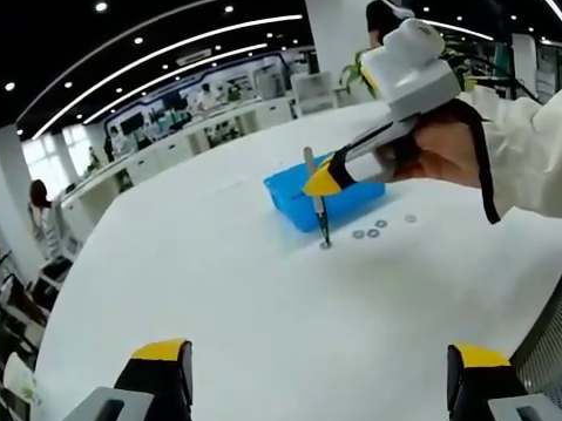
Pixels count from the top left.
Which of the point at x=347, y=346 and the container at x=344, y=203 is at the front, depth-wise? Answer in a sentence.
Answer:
From the camera's viewpoint, the closer of the point at x=347, y=346 and the container at x=344, y=203 is the point at x=347, y=346.
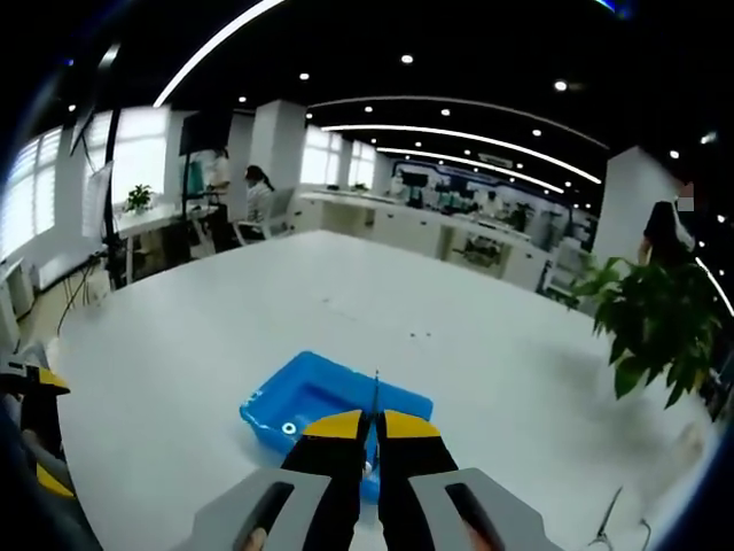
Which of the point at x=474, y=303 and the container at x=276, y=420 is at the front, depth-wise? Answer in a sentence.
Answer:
From the camera's viewpoint, the closer of the point at x=474, y=303 and the container at x=276, y=420 is the container at x=276, y=420.
